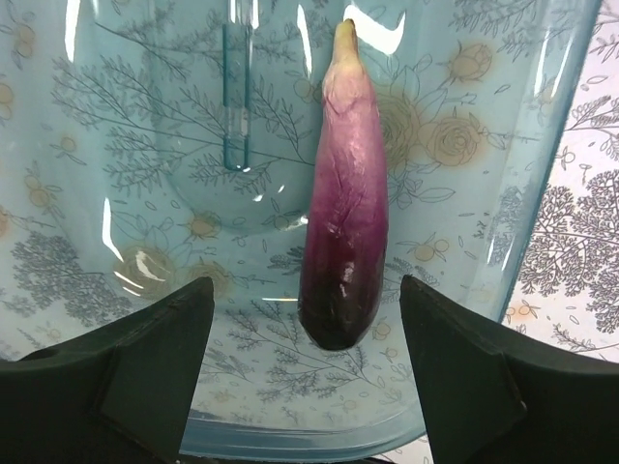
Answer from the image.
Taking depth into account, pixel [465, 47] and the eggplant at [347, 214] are 10 centimeters apart.
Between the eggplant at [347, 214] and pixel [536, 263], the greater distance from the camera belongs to pixel [536, 263].
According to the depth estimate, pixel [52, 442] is 6 centimeters from the camera.
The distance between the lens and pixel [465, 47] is 19 centimeters.
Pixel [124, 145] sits 22 centimeters from the camera.
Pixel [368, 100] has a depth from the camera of 18 centimeters.
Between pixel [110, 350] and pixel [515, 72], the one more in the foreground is pixel [110, 350].
